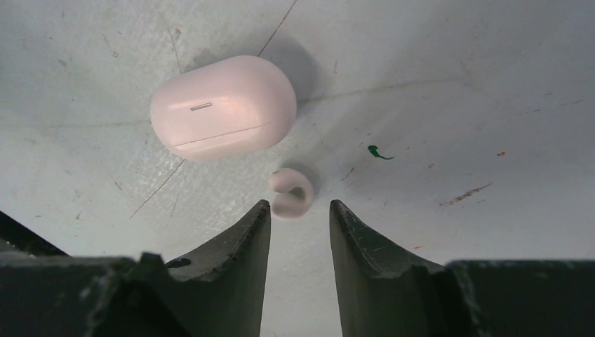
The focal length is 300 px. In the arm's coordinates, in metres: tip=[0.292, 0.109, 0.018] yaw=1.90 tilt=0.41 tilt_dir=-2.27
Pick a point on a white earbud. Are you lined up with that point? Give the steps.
White earbud: at (290, 206)
Spot straight below the gripper: (300, 201)
Gap right in the image ≈ -0.004 m
Gap up in the image ≈ -0.003 m
Image right, in the arm's axes = (cos(yaw), sin(yaw)) = (cos(1.90), sin(1.90)) = (-0.323, 0.946)
Image up, in the arm's axes = (-sin(yaw), cos(yaw)) = (-0.946, -0.323)
Move = gap right * image right + gap up * image up = -0.004 * (-0.323, 0.946) + (-0.003) * (-0.946, -0.323) = (0.004, -0.003) m
New position = tip + move = (0.292, 0.109) + (0.004, -0.003) = (0.296, 0.106) m
Length of the move = sqrt(0.004^2 + (-0.003)^2) = 0.005 m
Lined up (within 0.02 m)? 0.005 < 0.02, so yes
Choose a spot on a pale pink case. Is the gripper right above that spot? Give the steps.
Pale pink case: at (224, 108)
Spot straight below the gripper: (300, 201)
Gap right in the image ≈ -0.026 m
Gap up in the image ≈ 0.052 m
Image right, in the arm's axes = (cos(yaw), sin(yaw)) = (cos(1.90), sin(1.90)) = (-0.323, 0.946)
Image up, in the arm's axes = (-sin(yaw), cos(yaw)) = (-0.946, -0.323)
Move = gap right * image right + gap up * image up = -0.026 * (-0.323, 0.946) + 0.052 * (-0.946, -0.323) = (-0.041, -0.041) m
New position = tip + move = (0.292, 0.109) + (-0.041, -0.041) = (0.251, 0.068) m
Length of the move = sqrt((-0.041)^2 + (-0.041)^2) = 0.058 m
Lined up (within 0.02 m)? 0.058 >= 0.02, so no
